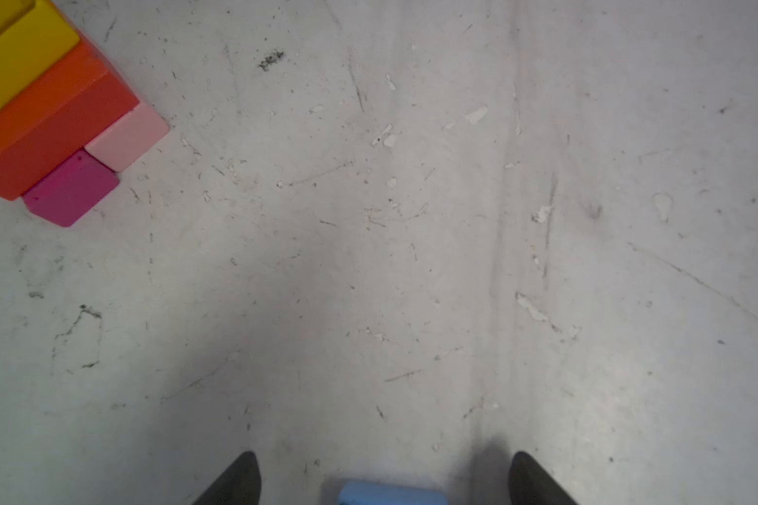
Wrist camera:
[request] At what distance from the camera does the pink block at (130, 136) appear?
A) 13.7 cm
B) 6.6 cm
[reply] A
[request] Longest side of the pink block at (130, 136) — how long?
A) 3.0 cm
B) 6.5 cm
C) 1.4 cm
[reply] A
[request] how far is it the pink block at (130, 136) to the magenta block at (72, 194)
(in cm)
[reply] 3.2 cm.
